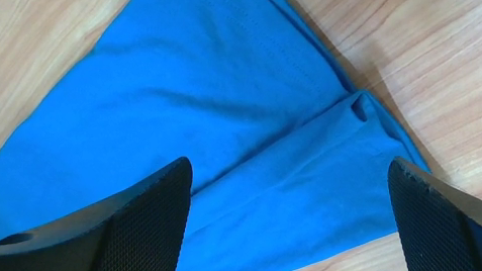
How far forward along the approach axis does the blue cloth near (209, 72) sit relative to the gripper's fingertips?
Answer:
8.1 cm
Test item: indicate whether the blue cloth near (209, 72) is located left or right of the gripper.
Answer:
left
